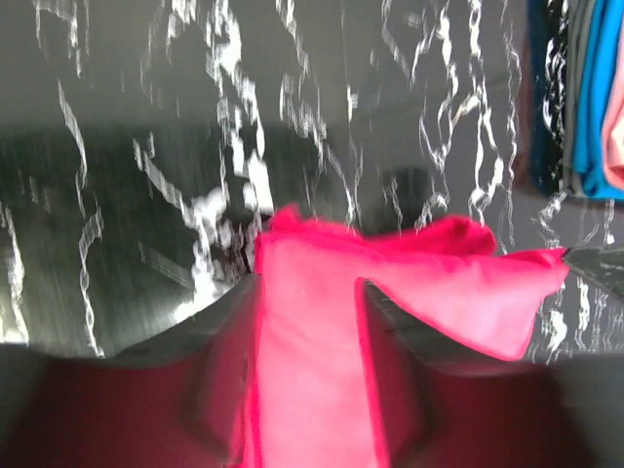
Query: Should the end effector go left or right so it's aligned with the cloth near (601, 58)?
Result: right
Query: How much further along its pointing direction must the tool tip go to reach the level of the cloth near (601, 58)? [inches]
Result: 10.3 inches
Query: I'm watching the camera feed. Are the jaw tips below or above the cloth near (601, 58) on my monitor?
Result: below
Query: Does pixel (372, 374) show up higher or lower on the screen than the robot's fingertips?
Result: lower
